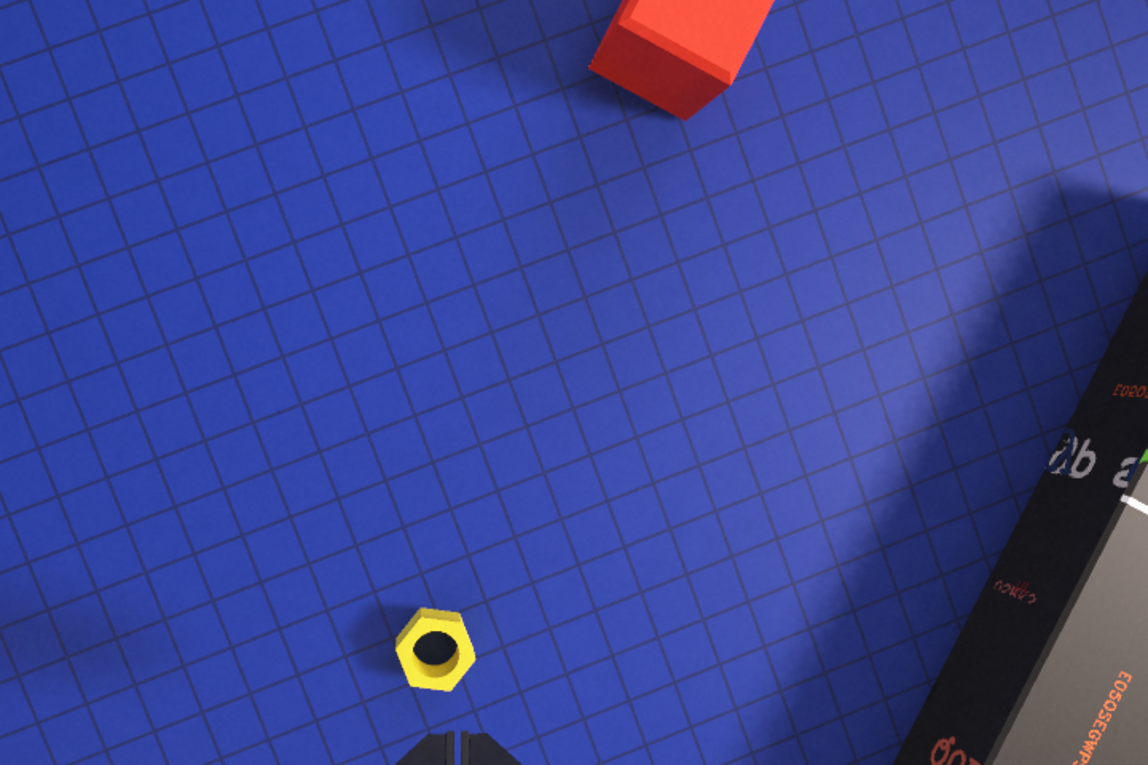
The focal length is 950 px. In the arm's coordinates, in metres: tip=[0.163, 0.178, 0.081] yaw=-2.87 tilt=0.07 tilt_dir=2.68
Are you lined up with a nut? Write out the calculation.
Nut: at (436, 673)
Going straight down, the gripper lands at: (447, 680)
Gap right in the image ≈ -0.002 m
Gap up in the image ≈ 0.001 m
Image right, in the arm's axes = (cos(yaw), sin(yaw)) = (cos(-2.87), sin(-2.87)) = (-0.963, -0.268)
Image up, in the arm's axes = (-sin(yaw), cos(yaw)) = (0.268, -0.963)
Move = gap right × image right + gap up × image up = -0.002 × (-0.963, -0.268) + 0.001 × (0.268, -0.963) = (0.002, 0.000) m
Goal = tip + move = (0.163, 0.178) + (0.002, 0.000) = (0.165, 0.178) m
Length of the move = √(0.002² + 0.000²) = 0.002 m
Lined up (within 0.02 m)? 0.002 < 0.02, so yes
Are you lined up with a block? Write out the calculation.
Block: at (678, 48)
Going straight down, the gripper lands at: (447, 680)
Gap right in the image ≈ 0.037 m
Gap up in the image ≈ 0.109 m
Image right, in the arm's axes = (cos(yaw), sin(yaw)) = (cos(-2.87), sin(-2.87)) = (-0.963, -0.268)
Image up, in the arm's axes = (-sin(yaw), cos(yaw)) = (0.268, -0.963)
Move = gap right × image right + gap up × image up = 0.037 × (-0.963, -0.268) + 0.109 × (0.268, -0.963) = (-0.006, -0.115) m
Goal = tip + move = (0.163, 0.178) + (-0.006, -0.115) = (0.157, 0.063) m
Length of the move = √((-0.006)² + (-0.115)²) = 0.115 m
Lined up (within 0.02 m)? 0.115 ≥ 0.02, so no
